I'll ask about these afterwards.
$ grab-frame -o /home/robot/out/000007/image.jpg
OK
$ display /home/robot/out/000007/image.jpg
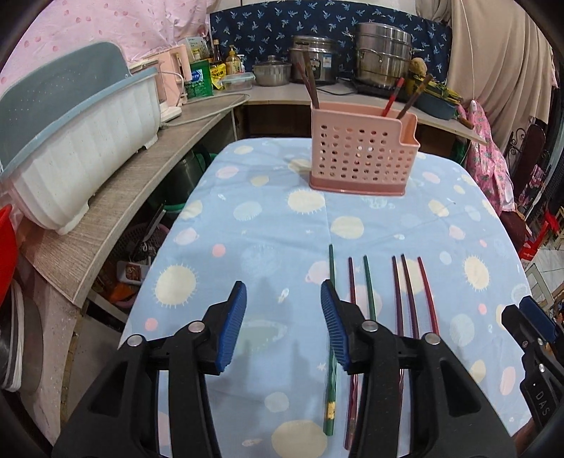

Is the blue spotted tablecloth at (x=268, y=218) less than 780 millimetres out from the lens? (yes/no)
yes
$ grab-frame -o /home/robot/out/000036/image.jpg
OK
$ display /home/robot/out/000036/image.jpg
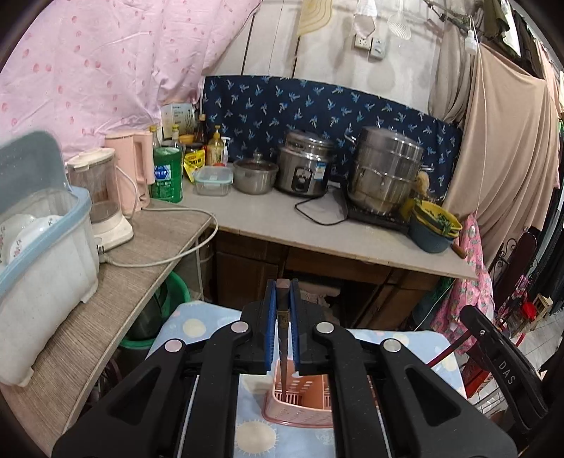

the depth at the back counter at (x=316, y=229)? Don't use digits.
seven hundred thirteen millimetres
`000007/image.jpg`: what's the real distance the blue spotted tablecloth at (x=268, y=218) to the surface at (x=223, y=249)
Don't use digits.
eighty-four millimetres
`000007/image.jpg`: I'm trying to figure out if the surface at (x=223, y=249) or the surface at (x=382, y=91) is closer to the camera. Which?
the surface at (x=223, y=249)
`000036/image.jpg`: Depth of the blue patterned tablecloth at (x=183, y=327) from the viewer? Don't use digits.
three hundred sixty-six millimetres
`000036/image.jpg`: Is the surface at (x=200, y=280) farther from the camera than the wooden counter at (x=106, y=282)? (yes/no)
yes
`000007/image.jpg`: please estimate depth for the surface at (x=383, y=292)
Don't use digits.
two hundred forty millimetres
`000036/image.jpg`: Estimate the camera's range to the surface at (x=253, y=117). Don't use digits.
one thousand twenty-five millimetres
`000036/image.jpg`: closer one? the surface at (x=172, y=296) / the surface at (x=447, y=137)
the surface at (x=172, y=296)
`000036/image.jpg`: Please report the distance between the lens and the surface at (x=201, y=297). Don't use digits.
seven hundred ninety-four millimetres
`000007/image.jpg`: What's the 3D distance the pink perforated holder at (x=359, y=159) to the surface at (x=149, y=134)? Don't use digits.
four hundred forty millimetres
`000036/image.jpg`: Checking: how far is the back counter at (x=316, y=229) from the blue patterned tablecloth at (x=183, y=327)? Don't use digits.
five hundred four millimetres
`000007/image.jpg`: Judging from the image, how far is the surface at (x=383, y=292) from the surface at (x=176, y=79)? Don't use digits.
eight hundred sixty millimetres
